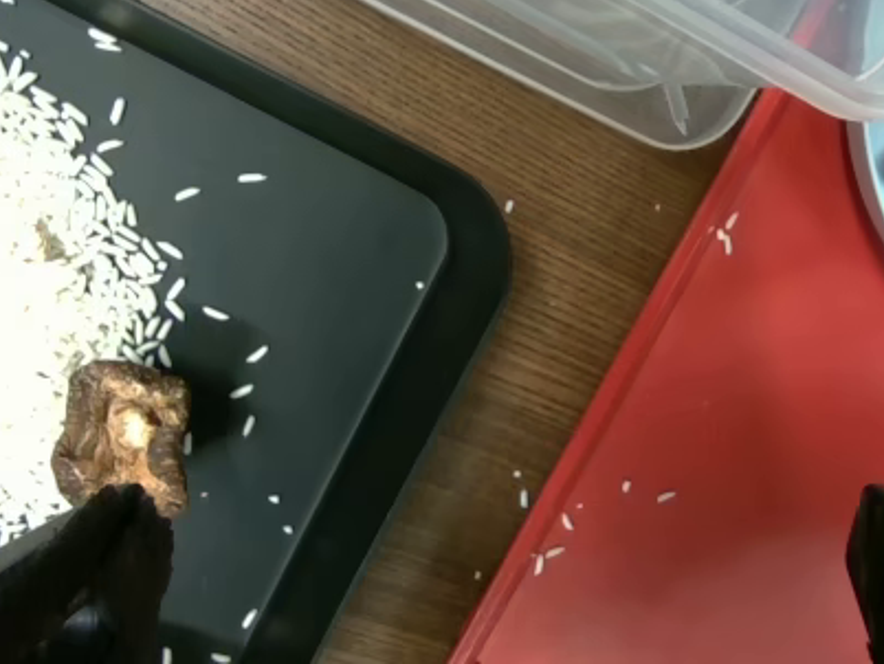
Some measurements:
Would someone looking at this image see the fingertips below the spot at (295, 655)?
No.
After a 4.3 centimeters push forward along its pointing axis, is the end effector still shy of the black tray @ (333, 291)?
Yes
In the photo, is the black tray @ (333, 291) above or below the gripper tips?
In the photo, the black tray @ (333, 291) is above the gripper tips.
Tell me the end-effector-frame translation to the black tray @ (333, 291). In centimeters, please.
Shift 4.9 centimeters to the left, 2.1 centimeters down and 10.6 centimeters forward.
